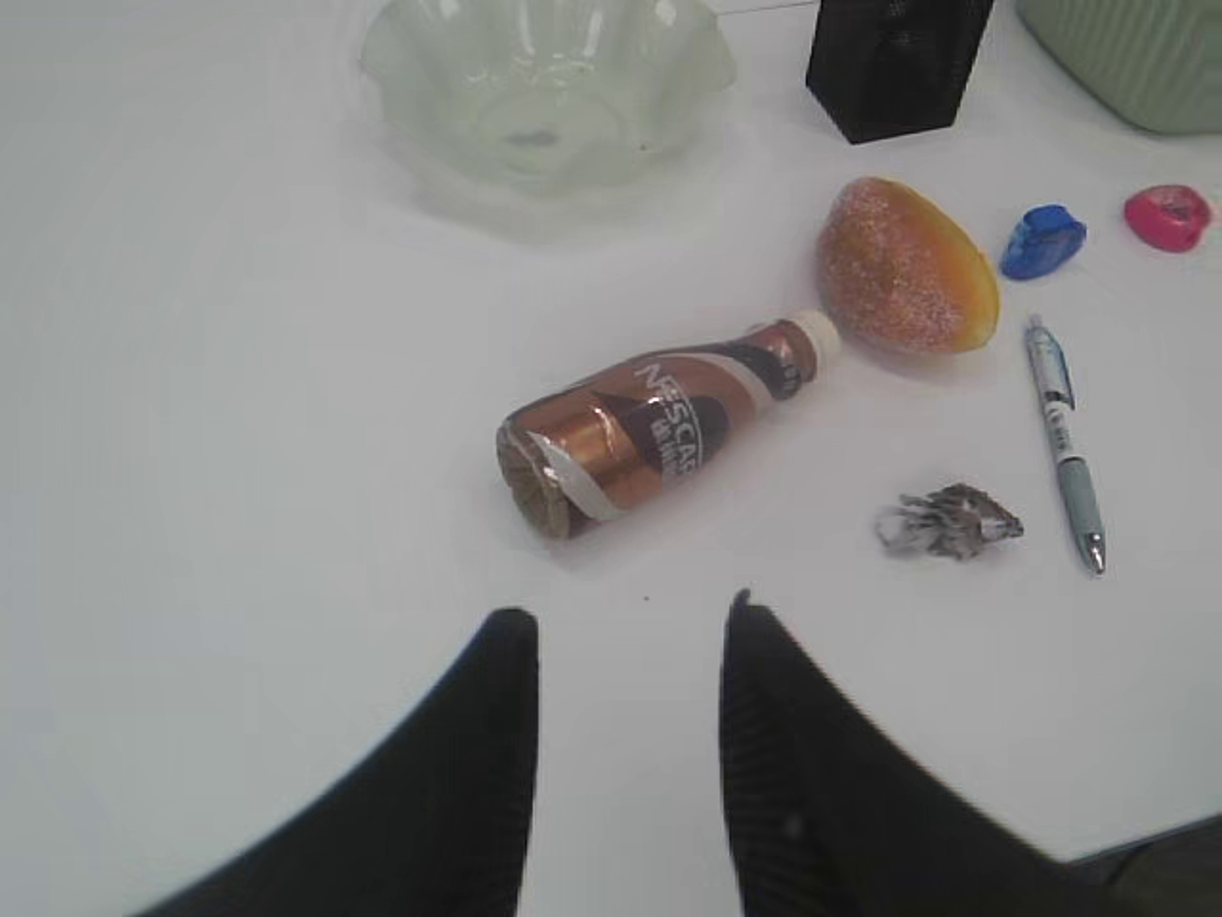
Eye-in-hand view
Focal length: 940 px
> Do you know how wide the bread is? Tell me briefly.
9.5 centimeters, roughly.
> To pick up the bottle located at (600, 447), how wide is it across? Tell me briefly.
Best guess: 5.4 centimeters.
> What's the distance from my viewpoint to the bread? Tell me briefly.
Somewhere near 44.2 centimeters.
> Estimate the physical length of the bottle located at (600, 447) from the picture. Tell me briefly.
I'd guess 17.0 centimeters.
